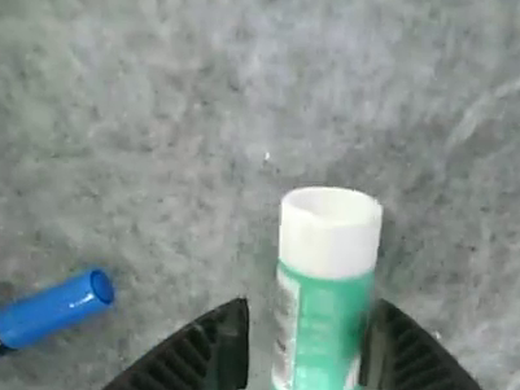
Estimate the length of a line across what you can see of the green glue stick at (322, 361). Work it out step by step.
True size ~ 1.8 cm
Edges: (273, 359), (359, 364)
Size in the image = sqrt((359 - 273)**2 + (364 - 359)**2) = 86 px
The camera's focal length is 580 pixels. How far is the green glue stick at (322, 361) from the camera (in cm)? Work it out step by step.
Distance = focal length * true size / size in the image = 580 * 1.8 / 86 = 12.1 cm
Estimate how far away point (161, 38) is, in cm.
11.5
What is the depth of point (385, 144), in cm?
12.2
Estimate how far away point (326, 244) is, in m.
0.11
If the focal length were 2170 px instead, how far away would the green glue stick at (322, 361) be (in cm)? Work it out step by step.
Distance = focal length * true size / size in the image = 2170 * 1.8 / 86 = 45.4 cm
